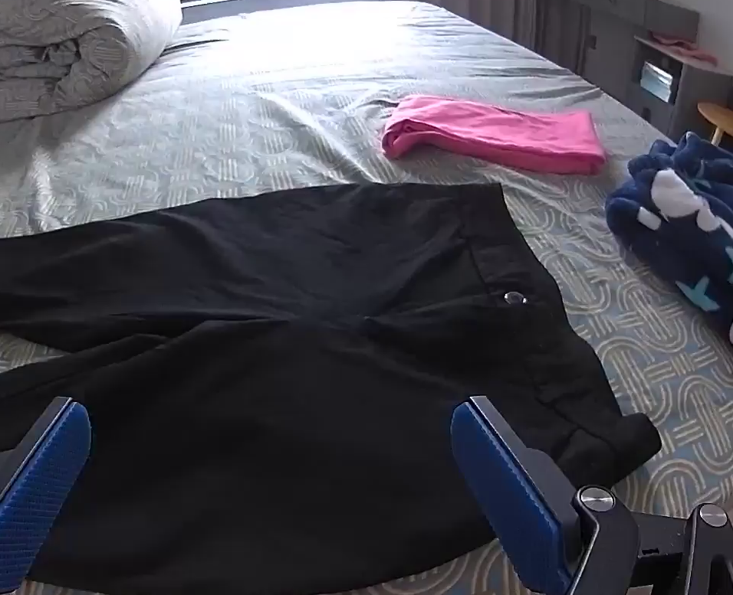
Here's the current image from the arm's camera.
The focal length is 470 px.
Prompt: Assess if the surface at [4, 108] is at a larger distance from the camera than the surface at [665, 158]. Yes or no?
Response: yes

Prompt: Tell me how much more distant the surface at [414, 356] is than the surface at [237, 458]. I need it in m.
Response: 0.062 m

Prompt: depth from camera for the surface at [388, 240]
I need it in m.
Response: 0.436 m

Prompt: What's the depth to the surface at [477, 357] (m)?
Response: 0.333 m

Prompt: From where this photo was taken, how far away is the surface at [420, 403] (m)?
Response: 0.302 m

